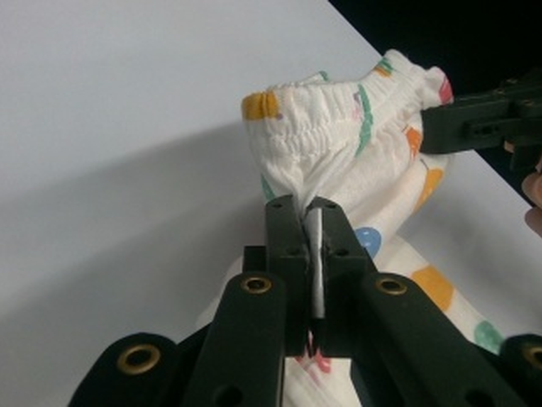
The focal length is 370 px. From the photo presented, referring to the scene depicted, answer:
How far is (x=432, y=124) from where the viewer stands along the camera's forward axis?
0.17 metres

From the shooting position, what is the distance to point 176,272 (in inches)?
6.21

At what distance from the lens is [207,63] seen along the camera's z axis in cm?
25.5

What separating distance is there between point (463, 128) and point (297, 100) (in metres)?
0.11

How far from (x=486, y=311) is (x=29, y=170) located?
11.10 inches

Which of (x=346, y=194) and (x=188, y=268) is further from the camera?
(x=188, y=268)

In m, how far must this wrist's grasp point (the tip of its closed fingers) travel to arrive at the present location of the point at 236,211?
0.08

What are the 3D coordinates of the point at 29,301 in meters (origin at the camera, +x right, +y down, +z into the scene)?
(-0.083, 0.034, 0.125)

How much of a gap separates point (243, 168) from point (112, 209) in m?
0.08

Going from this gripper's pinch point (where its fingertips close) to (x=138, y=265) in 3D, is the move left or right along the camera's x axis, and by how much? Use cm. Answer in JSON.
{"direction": "left", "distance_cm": 6.3}

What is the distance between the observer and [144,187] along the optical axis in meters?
0.17

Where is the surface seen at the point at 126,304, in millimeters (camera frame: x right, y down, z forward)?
(-56, 39, 140)

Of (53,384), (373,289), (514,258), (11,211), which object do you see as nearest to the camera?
(373,289)

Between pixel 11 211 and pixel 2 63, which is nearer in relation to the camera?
pixel 11 211

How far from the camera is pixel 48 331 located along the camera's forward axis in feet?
0.40

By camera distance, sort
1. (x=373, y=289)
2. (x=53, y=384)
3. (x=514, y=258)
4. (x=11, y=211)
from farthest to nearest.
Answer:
(x=514, y=258) > (x=11, y=211) > (x=53, y=384) > (x=373, y=289)

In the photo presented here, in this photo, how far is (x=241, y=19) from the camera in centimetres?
31.4

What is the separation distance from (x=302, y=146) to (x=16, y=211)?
11.4 cm

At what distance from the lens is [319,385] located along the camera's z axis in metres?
0.14

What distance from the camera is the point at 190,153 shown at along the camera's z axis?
200mm

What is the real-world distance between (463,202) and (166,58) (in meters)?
0.27

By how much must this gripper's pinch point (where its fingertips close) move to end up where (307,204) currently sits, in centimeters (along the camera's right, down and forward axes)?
(0.2, -0.7, -1.1)

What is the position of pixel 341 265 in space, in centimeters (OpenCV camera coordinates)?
(1.5, 1.3, 7.9)

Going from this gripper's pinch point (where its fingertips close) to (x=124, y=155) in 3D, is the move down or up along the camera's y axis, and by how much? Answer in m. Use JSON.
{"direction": "up", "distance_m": 0.031}

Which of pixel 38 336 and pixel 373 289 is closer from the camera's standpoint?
pixel 373 289

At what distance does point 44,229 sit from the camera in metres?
0.14

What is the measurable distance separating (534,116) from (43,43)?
9.85 inches
